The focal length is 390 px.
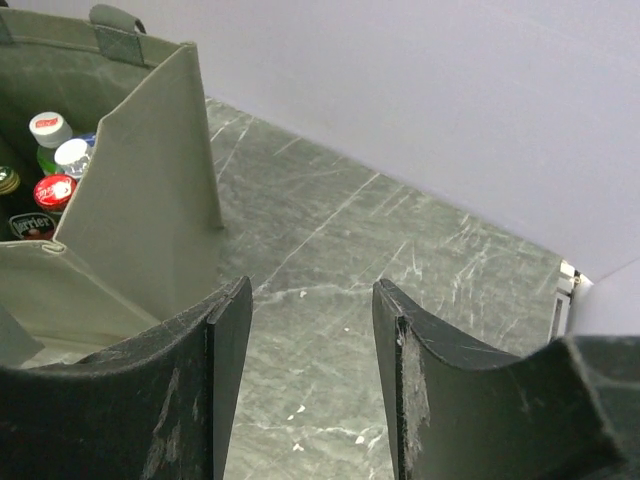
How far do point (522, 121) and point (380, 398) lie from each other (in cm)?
38.6

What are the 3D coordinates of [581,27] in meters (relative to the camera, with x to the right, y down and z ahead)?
(0.247, -0.204, 0.378)

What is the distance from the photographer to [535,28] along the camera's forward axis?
1.302 feet

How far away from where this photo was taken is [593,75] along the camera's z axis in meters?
0.41

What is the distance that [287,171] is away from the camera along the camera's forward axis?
2.110 ft

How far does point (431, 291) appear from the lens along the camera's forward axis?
0.57 m

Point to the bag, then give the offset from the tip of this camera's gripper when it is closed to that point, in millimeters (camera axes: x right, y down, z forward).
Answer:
(141, 209), offset (-150, -40, 173)

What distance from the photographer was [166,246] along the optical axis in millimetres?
386

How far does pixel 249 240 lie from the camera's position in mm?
574

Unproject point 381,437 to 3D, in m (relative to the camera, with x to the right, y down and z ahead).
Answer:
(0.065, 0.240, 0.468)

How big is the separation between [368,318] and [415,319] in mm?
448

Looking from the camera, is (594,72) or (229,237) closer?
(594,72)

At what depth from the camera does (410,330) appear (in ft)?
0.30

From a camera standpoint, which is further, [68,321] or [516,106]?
[516,106]

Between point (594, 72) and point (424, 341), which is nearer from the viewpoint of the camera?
point (424, 341)

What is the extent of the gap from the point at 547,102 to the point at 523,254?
257mm

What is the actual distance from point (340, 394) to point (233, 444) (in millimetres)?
136

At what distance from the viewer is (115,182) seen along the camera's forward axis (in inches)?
11.17
